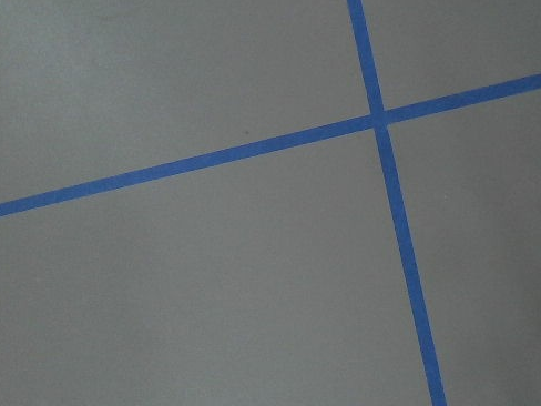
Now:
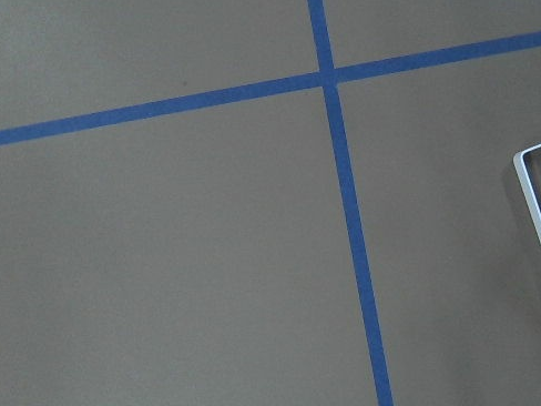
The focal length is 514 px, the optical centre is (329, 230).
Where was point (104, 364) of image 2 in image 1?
[183, 390]
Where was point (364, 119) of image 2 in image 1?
[414, 157]
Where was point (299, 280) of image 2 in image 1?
[358, 311]
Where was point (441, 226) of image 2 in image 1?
[494, 258]
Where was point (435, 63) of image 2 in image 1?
[482, 100]
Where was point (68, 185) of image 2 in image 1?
[147, 229]
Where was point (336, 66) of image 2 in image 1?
[386, 108]
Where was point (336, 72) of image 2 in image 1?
[387, 114]
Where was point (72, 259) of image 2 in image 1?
[152, 295]
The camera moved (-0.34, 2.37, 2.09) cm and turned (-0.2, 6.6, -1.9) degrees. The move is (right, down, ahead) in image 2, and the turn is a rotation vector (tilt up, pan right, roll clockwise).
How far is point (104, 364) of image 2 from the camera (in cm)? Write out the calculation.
Same point in image 1: (183, 390)
Lens distortion: small
Corrected for the turn = (183, 390) rotated by (0.2, -6.6, 1.9) degrees = (111, 388)
Parallax in y = 388 - 364 = 24 px
Pixels from centre = 388 - 230 = 158 px
Depth = (focal length × move down - pixels from centre × move ahead) / parallax = (514 × 2.37 - 158 × 2.09) / 24 = (1218.18 - 330.22) / 24 = 887.96 / 24 = 37.0 cm
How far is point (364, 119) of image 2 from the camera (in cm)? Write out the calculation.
Same point in image 1: (414, 157)
Lens distortion: small
Corrected for the turn = (414, 157) rotated by (0.2, -6.6, 1.9) degrees = (356, 158)
Parallax in y = 158 - 119 = 39 px
Pixels from centre = 158 - 230 = -72 px
Depth = (focal length × move down - pixels from centre × move ahead) / parallax = (514 × 2.37 - (-72) × 2.09) / 39 = (1218.18 - (-150.48)) / 39 = 1368.66 / 39 = 35.1 cm
